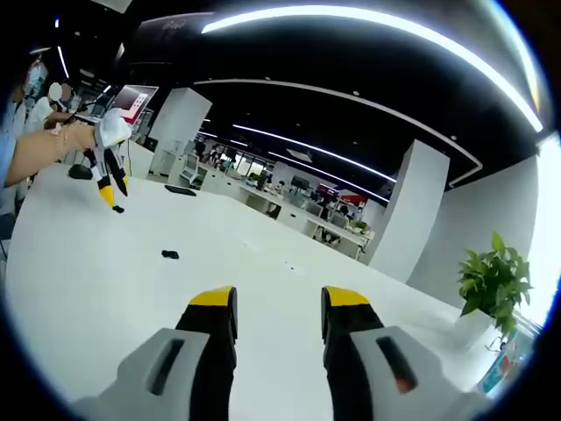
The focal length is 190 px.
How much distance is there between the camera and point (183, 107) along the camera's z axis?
3.463m

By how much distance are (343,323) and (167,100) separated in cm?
526.8

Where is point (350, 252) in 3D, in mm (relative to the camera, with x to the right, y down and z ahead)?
(1438, 892, 3555)

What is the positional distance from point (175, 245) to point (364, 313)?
13.85 inches

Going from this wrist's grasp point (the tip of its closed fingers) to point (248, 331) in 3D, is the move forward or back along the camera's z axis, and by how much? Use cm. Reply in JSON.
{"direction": "forward", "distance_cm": 7.0}

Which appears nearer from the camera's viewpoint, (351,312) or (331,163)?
(351,312)

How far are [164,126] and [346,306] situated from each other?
4724mm

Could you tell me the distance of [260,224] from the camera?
0.827m

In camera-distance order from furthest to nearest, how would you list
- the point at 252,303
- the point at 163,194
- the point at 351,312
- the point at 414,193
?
the point at 414,193, the point at 163,194, the point at 252,303, the point at 351,312

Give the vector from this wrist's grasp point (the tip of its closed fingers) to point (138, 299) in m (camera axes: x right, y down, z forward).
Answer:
(-0.178, 0.051, 0.022)

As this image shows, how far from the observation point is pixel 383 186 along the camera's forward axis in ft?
12.413

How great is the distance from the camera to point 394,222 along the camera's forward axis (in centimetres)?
211.6

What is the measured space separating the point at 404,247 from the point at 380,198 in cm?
204.3

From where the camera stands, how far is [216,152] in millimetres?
4128

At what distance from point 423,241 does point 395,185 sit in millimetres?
1035

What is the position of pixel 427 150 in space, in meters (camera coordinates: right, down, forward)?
(2.113, -0.844, 1.935)

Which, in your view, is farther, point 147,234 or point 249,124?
point 249,124

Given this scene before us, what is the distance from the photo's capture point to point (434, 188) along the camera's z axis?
1883mm

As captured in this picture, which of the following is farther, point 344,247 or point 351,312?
point 344,247

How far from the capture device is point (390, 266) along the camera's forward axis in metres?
2.084

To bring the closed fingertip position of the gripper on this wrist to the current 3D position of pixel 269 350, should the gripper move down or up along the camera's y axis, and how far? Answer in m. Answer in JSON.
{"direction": "down", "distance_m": 0.116}

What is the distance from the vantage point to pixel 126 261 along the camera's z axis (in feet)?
0.627

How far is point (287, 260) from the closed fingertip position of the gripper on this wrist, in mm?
411

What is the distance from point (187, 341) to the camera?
4.9 centimetres

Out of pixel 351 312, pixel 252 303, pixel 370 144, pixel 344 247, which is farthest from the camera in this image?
pixel 344 247

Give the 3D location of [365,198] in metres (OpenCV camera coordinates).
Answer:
(1.957, -0.237, 3.914)

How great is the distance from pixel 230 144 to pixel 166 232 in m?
4.348
